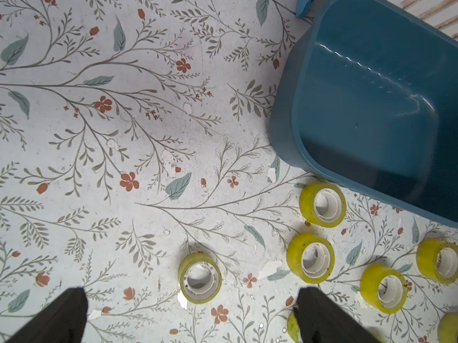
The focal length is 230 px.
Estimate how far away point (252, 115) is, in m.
0.264
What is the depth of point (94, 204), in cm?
23.1
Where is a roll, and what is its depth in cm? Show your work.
Pixel: (199, 274)
Opposite edges: (179, 283), (220, 272)
Apparent size = sqrt((220 - 179)^2 + (283 - 272)^2) = 42 px
Physical size: about 4.2 cm
Distance from the camera = focal length * physical size / apparent size = 230 * 4.2 / 42 = 23.0 cm
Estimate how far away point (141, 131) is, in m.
0.240
